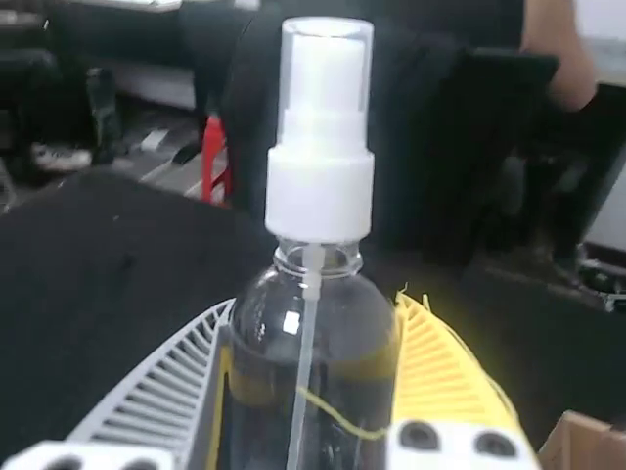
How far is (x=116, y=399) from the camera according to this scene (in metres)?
0.084

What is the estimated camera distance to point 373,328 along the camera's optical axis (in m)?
0.103

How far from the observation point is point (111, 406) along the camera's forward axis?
8.2 cm

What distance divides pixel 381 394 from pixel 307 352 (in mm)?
21

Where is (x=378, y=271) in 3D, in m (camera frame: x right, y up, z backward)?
(0.069, -0.038, -0.405)

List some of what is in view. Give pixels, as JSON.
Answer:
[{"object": "clear bottle", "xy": [293, 377]}]

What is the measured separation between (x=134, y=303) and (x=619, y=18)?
1401mm

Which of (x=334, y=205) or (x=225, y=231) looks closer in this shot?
(x=334, y=205)

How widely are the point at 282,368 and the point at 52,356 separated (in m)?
0.277

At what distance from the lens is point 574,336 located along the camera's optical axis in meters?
0.358

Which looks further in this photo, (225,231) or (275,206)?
(225,231)

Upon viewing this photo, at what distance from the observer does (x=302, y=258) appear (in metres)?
0.101

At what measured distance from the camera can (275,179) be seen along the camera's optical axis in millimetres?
98

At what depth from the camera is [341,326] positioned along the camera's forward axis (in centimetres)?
10.0

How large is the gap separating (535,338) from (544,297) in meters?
0.054

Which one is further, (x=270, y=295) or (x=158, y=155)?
(x=158, y=155)

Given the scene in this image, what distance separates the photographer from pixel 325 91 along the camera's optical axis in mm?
89

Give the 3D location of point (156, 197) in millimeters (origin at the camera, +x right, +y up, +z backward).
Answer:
(-157, 36, -483)
